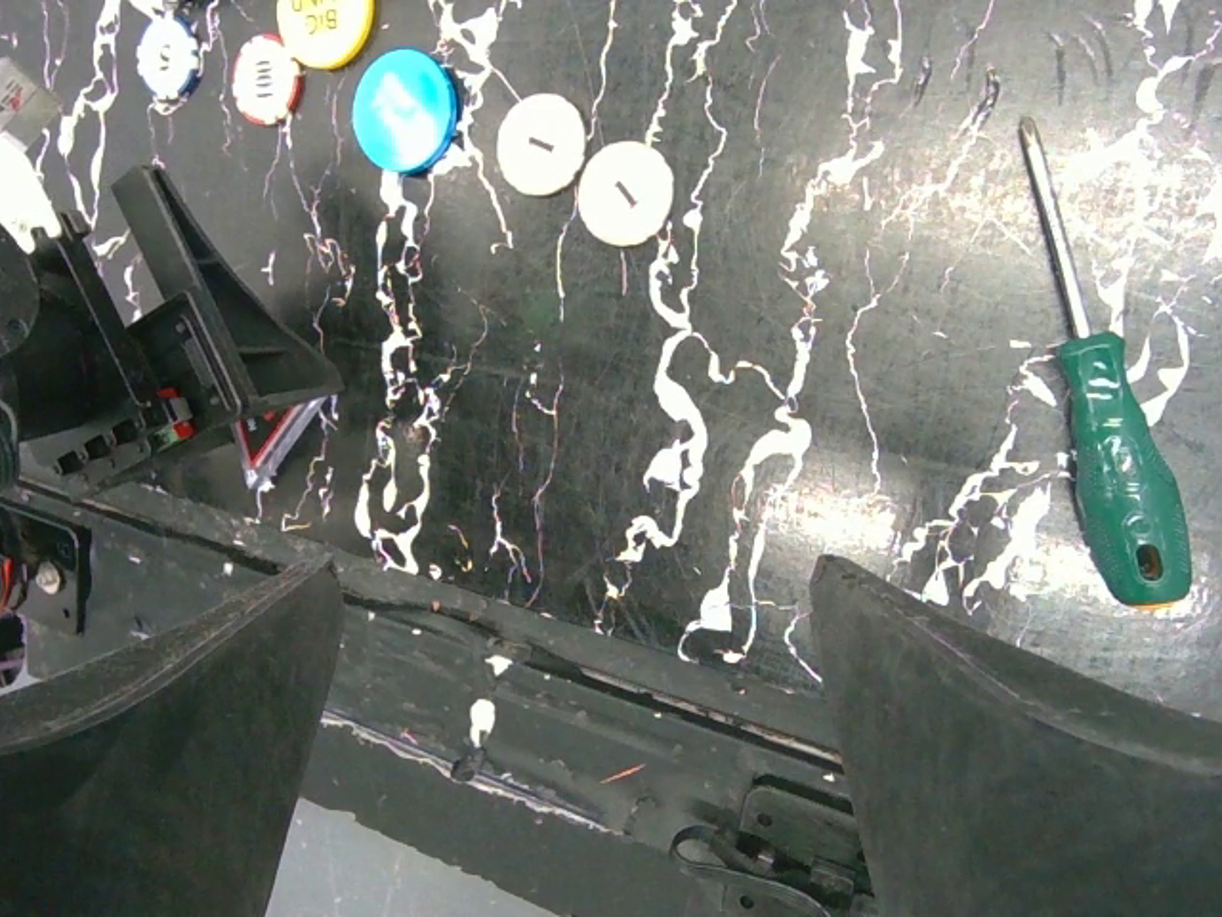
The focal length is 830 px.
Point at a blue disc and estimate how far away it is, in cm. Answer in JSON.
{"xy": [405, 104], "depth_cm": 35.3}
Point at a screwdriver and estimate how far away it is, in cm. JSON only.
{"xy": [1131, 505], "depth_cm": 25.1}
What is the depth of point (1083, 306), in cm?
26.5
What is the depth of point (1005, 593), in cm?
29.3
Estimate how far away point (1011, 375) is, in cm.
28.2
